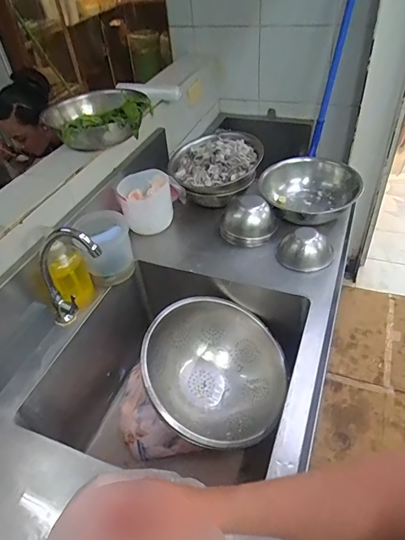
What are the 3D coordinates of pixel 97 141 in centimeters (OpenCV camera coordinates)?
(-28.0, -34.2, 102.4)

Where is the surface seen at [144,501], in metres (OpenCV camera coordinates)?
(-0.070, 0.278, 0.462)

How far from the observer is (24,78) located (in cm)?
132.1

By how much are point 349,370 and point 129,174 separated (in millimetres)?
1270

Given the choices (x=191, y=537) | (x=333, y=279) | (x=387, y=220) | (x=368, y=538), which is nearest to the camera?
(x=368, y=538)

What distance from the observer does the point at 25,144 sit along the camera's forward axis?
1.442 m

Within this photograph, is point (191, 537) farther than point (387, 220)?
No

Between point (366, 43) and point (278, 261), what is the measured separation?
89.0 cm

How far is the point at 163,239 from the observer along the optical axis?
1.140 meters

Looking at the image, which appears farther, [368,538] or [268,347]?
[268,347]

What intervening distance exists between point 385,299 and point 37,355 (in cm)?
179.9

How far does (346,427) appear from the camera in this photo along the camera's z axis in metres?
1.528

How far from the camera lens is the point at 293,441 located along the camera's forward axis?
0.690 meters

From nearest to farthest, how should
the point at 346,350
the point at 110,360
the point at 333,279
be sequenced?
1. the point at 333,279
2. the point at 110,360
3. the point at 346,350

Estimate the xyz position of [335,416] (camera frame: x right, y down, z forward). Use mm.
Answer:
(542, 595, 1565)

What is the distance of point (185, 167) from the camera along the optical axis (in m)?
1.272

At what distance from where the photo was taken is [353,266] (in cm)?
200.5

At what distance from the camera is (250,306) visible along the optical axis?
1.053 metres

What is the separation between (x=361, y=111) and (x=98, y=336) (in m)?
1.382

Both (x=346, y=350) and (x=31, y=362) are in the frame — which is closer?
(x=31, y=362)

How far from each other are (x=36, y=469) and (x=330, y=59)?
1.837m

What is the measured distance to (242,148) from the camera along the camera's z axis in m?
1.253

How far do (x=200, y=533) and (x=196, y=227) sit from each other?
849mm
